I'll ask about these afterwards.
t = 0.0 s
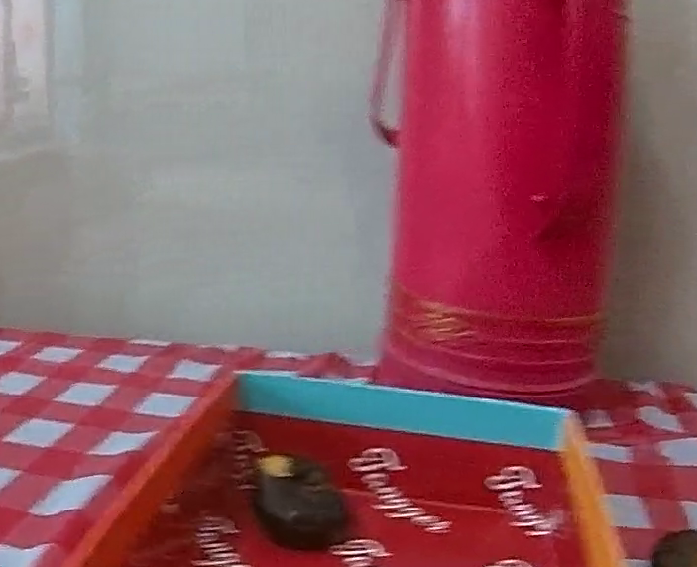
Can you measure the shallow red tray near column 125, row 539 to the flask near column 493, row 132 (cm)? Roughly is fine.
28
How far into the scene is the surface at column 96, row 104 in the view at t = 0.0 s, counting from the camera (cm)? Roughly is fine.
57
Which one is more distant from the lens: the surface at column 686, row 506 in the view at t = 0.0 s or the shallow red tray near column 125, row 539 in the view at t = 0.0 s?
surface at column 686, row 506 in the view at t = 0.0 s
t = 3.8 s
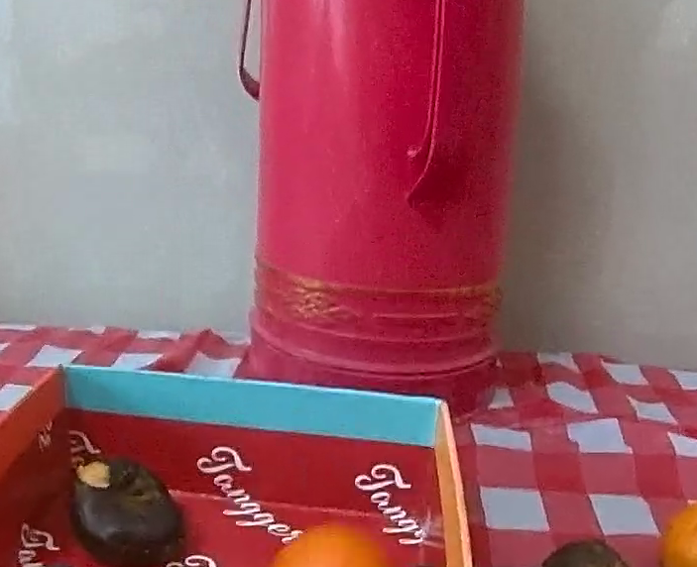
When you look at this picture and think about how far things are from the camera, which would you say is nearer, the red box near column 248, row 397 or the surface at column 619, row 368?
red box near column 248, row 397
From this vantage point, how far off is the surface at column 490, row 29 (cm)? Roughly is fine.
34
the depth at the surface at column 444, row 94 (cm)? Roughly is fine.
31
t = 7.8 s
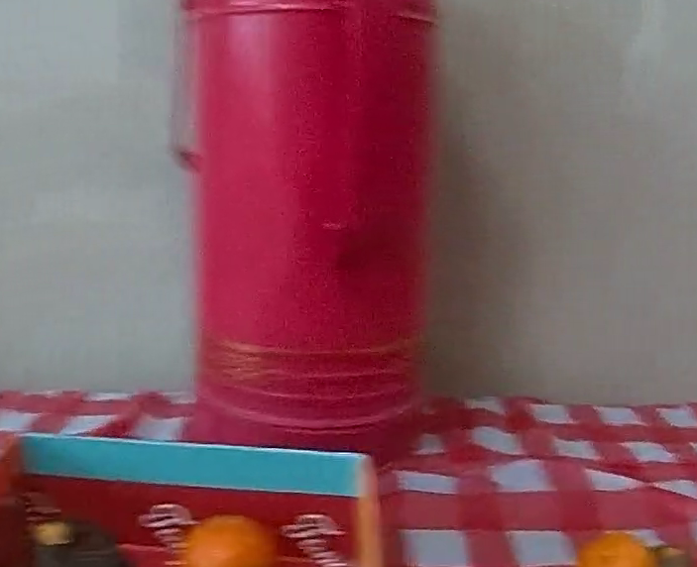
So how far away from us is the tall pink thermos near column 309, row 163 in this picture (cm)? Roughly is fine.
37
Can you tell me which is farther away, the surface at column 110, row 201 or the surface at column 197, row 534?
surface at column 110, row 201
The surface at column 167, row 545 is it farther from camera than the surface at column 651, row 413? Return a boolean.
false
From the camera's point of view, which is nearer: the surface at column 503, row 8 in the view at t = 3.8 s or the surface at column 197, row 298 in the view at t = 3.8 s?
surface at column 503, row 8 in the view at t = 3.8 s
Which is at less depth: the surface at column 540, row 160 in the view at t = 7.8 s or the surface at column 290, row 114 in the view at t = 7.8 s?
surface at column 290, row 114 in the view at t = 7.8 s
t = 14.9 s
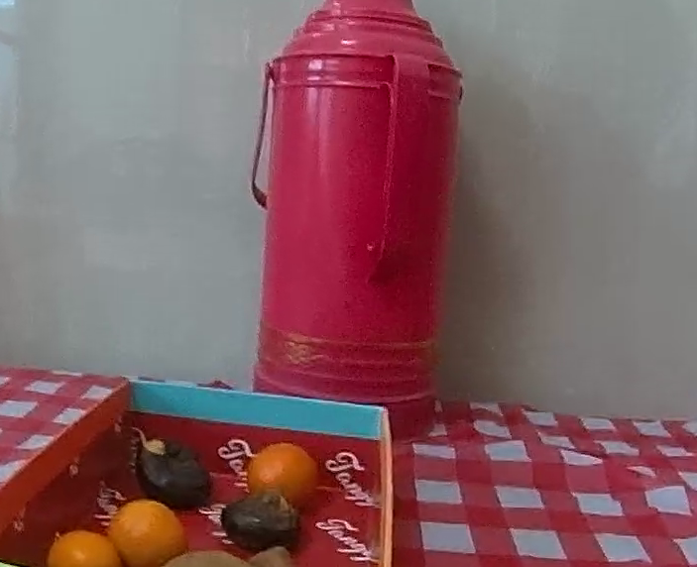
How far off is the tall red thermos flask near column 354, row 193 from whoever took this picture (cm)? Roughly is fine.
51
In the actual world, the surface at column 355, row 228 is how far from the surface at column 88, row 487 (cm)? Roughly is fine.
25
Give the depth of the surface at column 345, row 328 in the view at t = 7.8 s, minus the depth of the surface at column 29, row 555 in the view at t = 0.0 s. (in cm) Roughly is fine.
12
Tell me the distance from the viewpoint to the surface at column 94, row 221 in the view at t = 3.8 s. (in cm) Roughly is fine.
52
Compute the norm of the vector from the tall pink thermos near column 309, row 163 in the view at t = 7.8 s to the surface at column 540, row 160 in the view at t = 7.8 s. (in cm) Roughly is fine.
23
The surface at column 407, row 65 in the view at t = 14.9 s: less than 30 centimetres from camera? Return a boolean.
false
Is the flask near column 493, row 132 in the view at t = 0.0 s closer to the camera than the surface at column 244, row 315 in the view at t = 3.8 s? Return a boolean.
true
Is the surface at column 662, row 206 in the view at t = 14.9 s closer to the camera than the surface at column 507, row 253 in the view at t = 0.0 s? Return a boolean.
false
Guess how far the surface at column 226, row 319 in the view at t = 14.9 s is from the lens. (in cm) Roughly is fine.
68
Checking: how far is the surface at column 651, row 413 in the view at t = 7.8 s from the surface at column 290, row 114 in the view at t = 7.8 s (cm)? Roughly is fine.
36
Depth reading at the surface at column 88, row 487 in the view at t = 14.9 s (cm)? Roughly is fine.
38
